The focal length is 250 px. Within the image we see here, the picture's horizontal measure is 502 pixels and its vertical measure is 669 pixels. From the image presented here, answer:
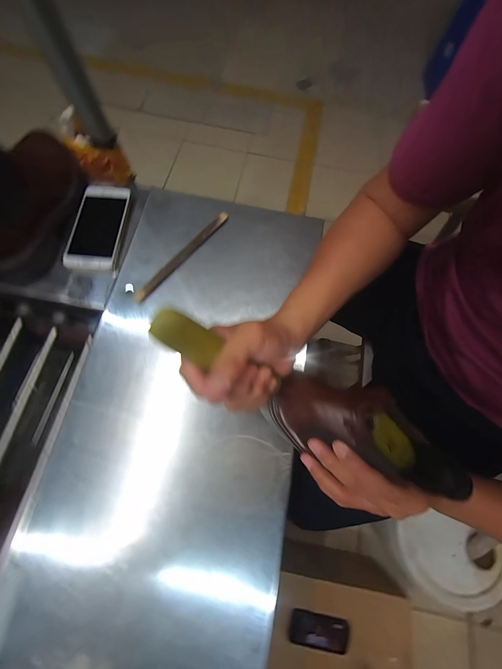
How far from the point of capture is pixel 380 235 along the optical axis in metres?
0.298

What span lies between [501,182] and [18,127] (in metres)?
0.867

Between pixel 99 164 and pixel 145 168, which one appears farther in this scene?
pixel 145 168

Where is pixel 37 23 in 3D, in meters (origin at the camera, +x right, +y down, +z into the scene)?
(-0.245, -0.357, 0.287)

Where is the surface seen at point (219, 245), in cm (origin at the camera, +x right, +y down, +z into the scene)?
(-5.1, -14.1, 39.9)

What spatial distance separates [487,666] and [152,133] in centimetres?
302.7

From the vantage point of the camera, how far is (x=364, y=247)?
301mm

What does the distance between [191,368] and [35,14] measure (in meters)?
0.435

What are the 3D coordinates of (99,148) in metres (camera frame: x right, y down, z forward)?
(-0.254, -0.313, 0.420)

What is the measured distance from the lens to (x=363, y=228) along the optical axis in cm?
29.9

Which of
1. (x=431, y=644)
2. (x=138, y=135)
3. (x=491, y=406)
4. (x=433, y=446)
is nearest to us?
(x=491, y=406)

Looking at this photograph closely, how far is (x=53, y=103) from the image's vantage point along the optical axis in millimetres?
520

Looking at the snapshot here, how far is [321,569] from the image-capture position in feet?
2.479

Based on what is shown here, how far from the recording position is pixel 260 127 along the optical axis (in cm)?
157.1

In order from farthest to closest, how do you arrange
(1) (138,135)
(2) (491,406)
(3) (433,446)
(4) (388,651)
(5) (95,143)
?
(1) (138,135), (4) (388,651), (5) (95,143), (3) (433,446), (2) (491,406)

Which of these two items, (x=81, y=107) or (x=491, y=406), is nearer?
(x=491, y=406)

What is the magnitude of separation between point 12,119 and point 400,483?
919mm

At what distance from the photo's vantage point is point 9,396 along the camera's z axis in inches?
31.27

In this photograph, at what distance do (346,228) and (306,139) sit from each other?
1.734 meters

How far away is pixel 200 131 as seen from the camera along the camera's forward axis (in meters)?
1.499

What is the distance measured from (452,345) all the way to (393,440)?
18.4 cm

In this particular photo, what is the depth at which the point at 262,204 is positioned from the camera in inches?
61.58
